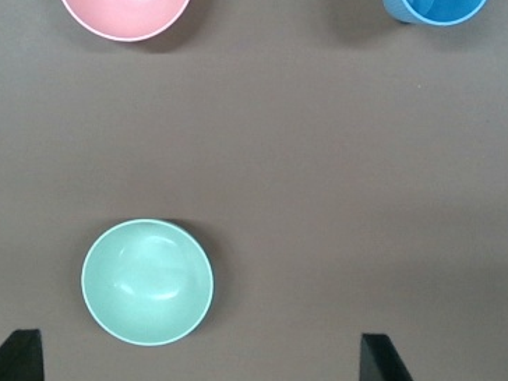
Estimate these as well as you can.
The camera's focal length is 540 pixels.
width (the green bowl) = 13.6 cm
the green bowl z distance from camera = 59.6 cm
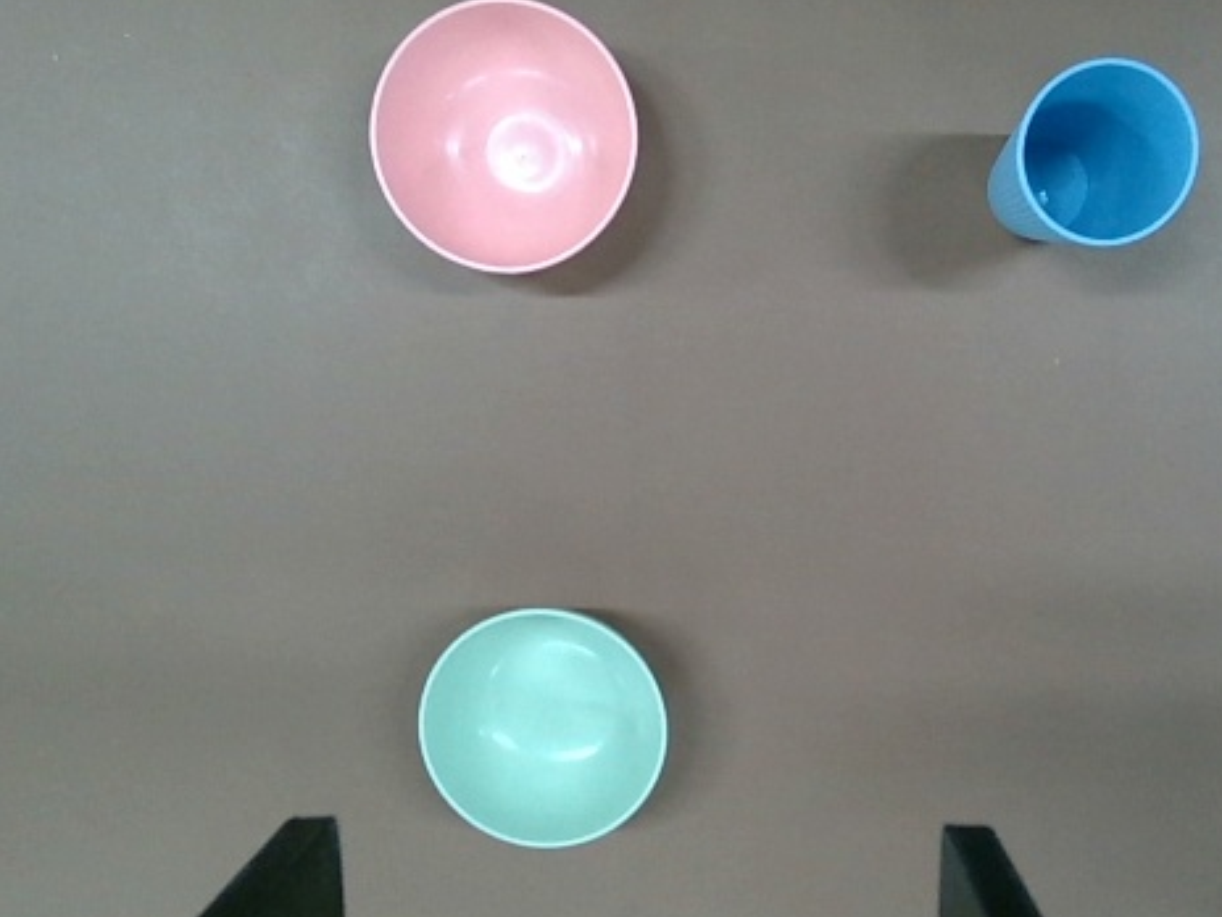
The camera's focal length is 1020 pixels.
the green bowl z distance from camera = 59.6 cm
